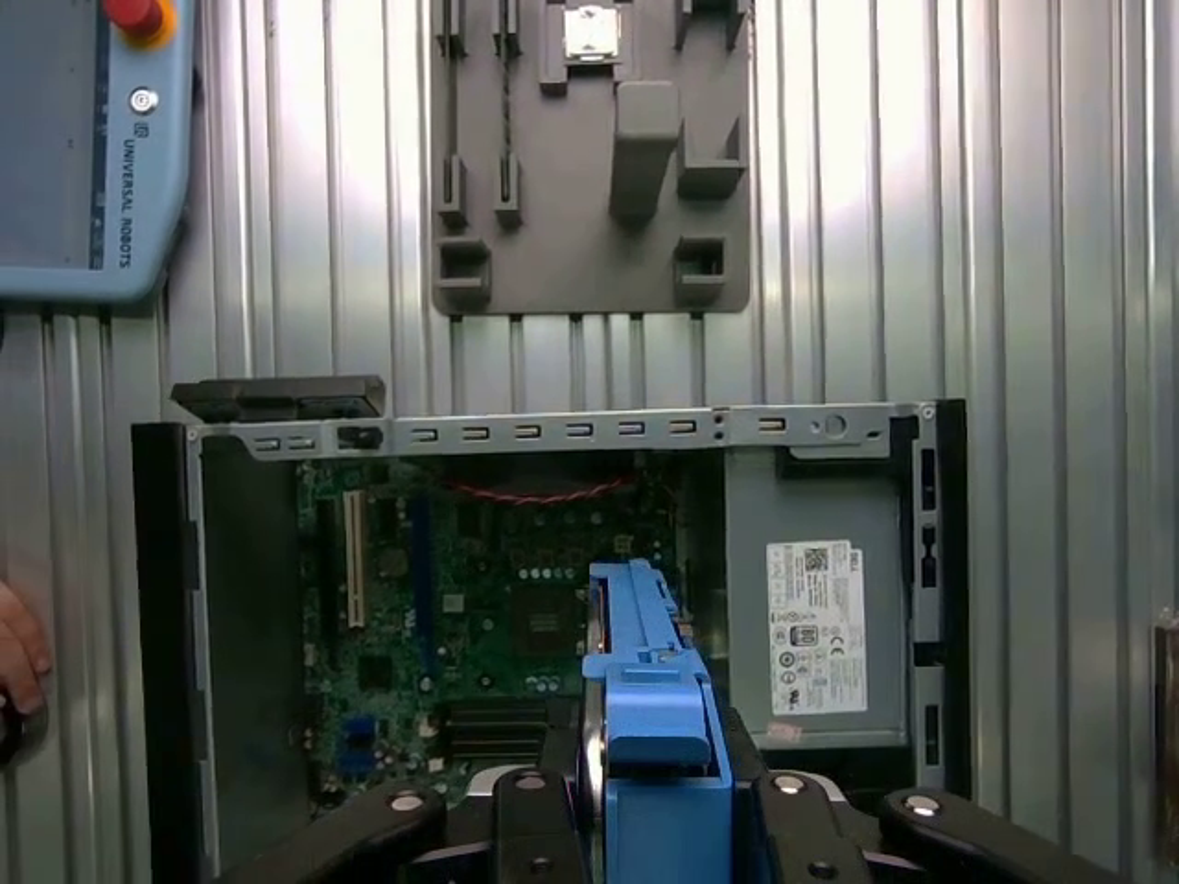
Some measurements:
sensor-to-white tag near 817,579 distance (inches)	12.7
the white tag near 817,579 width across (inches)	1.6
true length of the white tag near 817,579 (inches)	3.0
